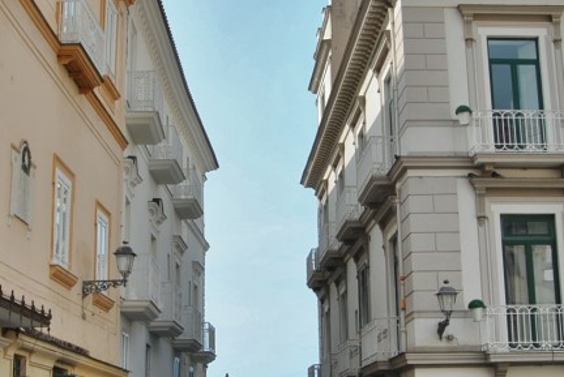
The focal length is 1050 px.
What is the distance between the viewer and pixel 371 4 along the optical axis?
2442 centimetres

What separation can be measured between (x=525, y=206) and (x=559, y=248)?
1.10 metres

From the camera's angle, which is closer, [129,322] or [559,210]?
[559,210]

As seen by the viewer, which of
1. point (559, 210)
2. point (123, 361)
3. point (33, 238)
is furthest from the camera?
point (123, 361)

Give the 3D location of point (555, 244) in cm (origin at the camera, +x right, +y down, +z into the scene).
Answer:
(572, 117, 2236)

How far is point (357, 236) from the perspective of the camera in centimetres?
2948

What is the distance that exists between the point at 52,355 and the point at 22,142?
3085mm

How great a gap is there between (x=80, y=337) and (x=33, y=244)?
3.10 m

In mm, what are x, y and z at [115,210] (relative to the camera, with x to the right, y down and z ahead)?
(-3184, 423, 20047)

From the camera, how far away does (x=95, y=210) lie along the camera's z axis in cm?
1837

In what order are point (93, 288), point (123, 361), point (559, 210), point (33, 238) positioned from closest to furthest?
1. point (33, 238)
2. point (93, 288)
3. point (559, 210)
4. point (123, 361)

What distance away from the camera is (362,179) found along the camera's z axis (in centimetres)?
2707

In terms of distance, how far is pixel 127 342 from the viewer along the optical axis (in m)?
27.2

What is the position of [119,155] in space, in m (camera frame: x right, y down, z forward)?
(-3.18, -0.64, 20.49)

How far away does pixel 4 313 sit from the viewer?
1186 centimetres

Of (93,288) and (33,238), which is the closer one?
(33,238)

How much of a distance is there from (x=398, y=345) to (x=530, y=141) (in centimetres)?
514

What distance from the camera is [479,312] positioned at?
21463 millimetres

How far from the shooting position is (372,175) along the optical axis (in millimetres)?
24375

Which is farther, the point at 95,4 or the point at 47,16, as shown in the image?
the point at 95,4

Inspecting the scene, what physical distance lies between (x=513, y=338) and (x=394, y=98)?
19.5ft

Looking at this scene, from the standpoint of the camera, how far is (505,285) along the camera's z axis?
869 inches

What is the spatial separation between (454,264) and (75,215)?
8533mm
